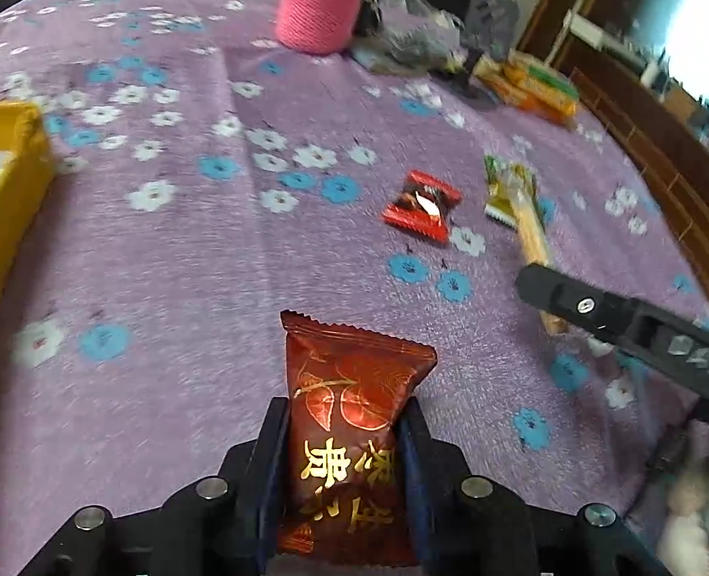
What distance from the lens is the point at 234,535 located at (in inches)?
2.54

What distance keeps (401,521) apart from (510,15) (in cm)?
46.6

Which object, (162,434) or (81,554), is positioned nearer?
(81,554)

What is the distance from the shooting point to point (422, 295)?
0.206 meters

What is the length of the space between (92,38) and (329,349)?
1.372 feet

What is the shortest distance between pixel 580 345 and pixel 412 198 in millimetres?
133

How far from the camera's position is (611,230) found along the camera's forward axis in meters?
0.310

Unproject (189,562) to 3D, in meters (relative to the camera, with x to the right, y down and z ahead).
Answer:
(-0.027, 0.045, 0.053)

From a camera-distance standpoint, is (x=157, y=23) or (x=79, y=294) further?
(x=157, y=23)

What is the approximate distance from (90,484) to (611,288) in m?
0.321

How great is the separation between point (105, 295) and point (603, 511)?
0.185 m

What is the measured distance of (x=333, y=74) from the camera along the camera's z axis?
33.9 centimetres

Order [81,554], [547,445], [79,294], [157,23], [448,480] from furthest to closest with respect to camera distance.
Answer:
[157,23] > [547,445] > [79,294] > [448,480] > [81,554]

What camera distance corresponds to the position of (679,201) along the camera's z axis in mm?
739

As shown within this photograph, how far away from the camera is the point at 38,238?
6.20 inches

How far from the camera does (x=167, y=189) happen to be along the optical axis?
0.199 metres

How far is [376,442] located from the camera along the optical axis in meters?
0.094

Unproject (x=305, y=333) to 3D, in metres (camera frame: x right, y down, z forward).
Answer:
(-0.014, 0.013, 0.120)

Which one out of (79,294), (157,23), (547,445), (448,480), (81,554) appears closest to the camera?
(81,554)

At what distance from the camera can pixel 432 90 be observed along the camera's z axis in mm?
373

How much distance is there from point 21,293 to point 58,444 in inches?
2.88

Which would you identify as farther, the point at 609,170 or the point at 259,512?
the point at 609,170

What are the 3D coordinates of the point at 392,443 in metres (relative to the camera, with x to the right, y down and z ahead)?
(0.009, 0.038, 0.095)
